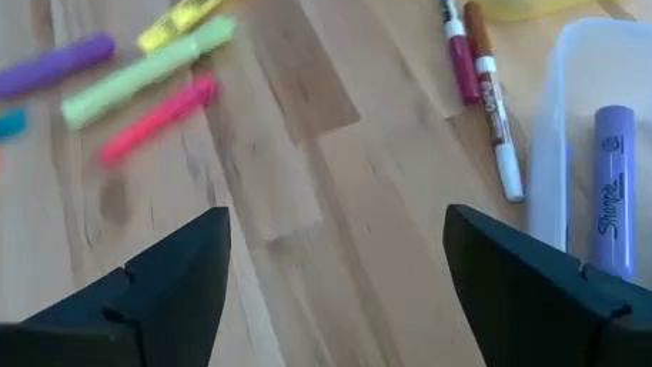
Q1. Is the pink marker at x=200, y=93 within reach for the gripper fingertips if they can only go 4 inches in a straight line? Yes or no?
A1. no

Q2. Which way should the gripper move sideways to line up with the light green marker at x=83, y=107, left or right?
A2. left

